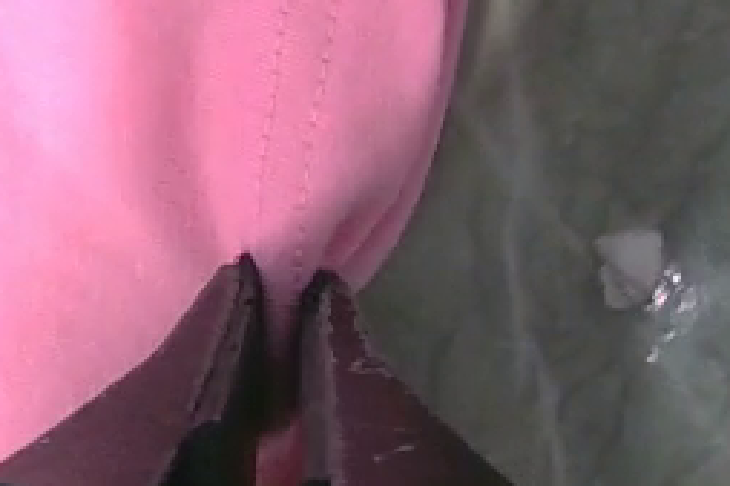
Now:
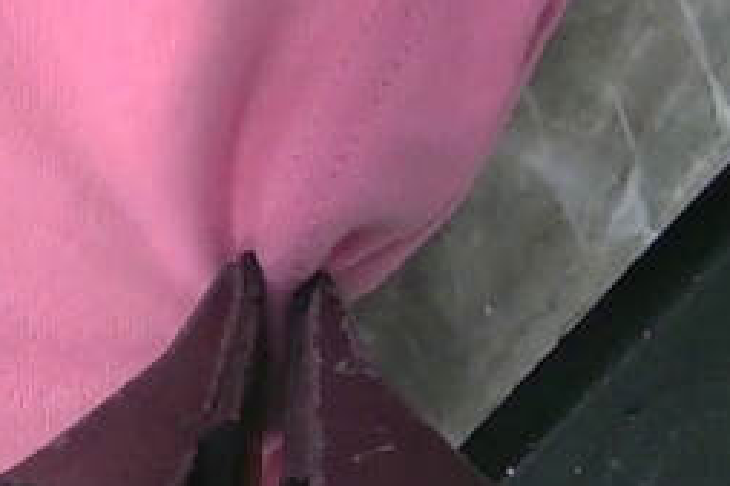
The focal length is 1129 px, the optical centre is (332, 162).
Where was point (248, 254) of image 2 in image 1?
moved
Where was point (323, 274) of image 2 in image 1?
on the gripper
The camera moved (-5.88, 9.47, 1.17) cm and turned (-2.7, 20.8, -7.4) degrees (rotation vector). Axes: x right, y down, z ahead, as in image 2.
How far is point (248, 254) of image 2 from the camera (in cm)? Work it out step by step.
Match in image 1: it moved, so can't triangulate
Estimated depth ≈ 14.2 cm
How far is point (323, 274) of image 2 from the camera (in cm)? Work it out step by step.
Match in image 1: it moves with the camera, so can't triangulate
Estimated depth ≈ 14.2 cm
